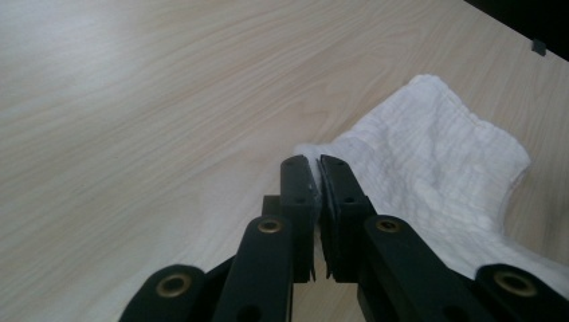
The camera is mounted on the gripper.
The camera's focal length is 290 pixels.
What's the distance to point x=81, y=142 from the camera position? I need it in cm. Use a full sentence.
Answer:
From the viewpoint of this photo, point x=81, y=142 is 18.5 cm away.
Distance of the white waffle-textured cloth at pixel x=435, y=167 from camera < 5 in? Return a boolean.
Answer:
false
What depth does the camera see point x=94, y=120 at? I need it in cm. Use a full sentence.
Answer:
Point x=94, y=120 has a depth from the camera of 19.6 cm.
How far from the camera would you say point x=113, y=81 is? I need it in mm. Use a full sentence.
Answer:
Looking through the camera, point x=113, y=81 is about 217 mm away.
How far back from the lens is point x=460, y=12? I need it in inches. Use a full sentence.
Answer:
The distance from the camera to point x=460, y=12 is 18.1 in.
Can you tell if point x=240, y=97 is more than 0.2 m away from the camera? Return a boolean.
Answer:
true
